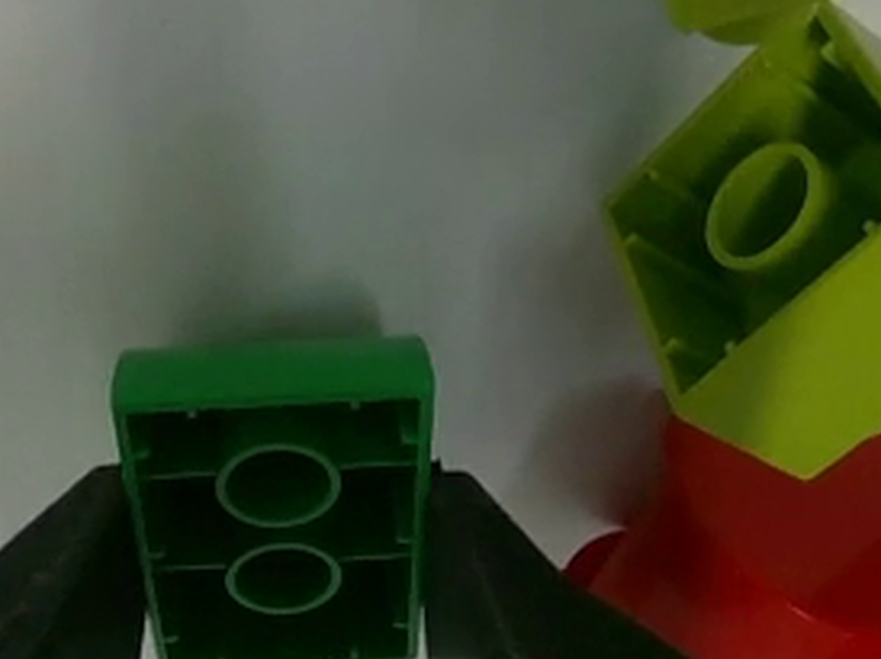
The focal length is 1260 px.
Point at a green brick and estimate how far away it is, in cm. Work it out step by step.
Location: (274, 458)
Edges: (135, 512), (427, 497)
Size in the image = √((427 - 135)² + (512 - 497)²) = 292 px
Actual size ≈ 3.0 cm
Depth = focal length × actual size / size in the image = 1260 × 3.0 / 292 = 12.9 cm
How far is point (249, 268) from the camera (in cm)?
13.9
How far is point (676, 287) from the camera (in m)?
0.126
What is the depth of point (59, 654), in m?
0.099
